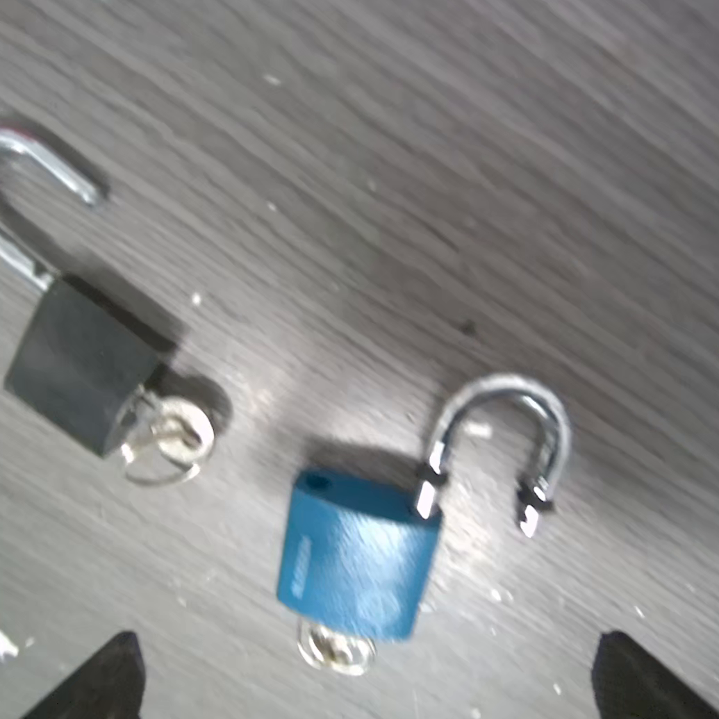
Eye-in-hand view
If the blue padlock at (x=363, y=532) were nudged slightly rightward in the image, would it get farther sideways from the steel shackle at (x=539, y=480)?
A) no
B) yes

A) no

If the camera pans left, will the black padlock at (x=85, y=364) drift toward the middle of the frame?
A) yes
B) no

A) yes

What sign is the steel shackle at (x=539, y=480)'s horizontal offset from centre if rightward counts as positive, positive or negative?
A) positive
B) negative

A) positive

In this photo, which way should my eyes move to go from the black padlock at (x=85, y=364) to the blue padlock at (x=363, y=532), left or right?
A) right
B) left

A) right

